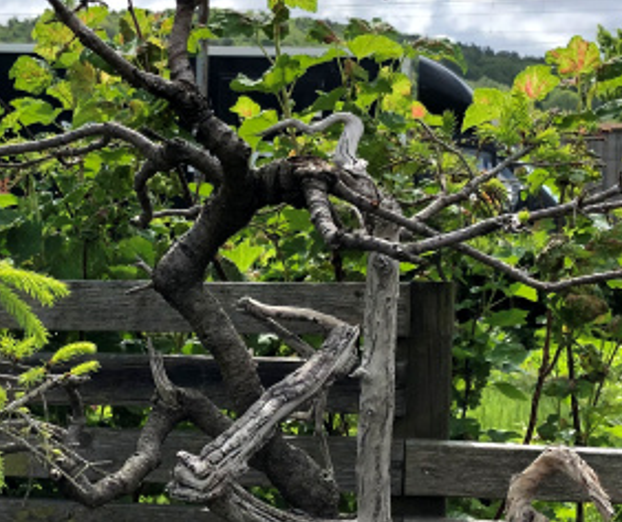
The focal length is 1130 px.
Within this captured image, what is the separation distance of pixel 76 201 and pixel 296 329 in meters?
0.61

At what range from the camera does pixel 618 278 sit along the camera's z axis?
1.95 m

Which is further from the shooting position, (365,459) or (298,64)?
(298,64)

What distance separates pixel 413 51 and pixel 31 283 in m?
1.22

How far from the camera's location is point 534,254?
2.70 meters

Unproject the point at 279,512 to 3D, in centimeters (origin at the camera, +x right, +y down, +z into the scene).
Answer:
(-5, 38, 170)

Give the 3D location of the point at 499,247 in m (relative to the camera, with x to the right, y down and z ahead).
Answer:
(0.43, -0.03, 2.72)

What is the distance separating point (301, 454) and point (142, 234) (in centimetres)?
97

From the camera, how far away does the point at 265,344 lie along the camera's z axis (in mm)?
2608

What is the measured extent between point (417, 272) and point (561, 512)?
2.66ft

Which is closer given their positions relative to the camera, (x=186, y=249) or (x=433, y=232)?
(x=186, y=249)

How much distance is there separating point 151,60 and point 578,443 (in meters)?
1.46

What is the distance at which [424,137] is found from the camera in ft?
8.06

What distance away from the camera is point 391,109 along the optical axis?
101 inches

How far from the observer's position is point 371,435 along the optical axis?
1.80 m

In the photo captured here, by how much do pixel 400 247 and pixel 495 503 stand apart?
1.37 metres

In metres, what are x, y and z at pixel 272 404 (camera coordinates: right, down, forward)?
(-0.05, 0.20, 1.59)

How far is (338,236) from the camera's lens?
60.2 inches

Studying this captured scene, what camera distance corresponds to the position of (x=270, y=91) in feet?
8.41

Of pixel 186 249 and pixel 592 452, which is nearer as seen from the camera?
pixel 186 249

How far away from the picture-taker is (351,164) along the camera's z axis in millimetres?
1770
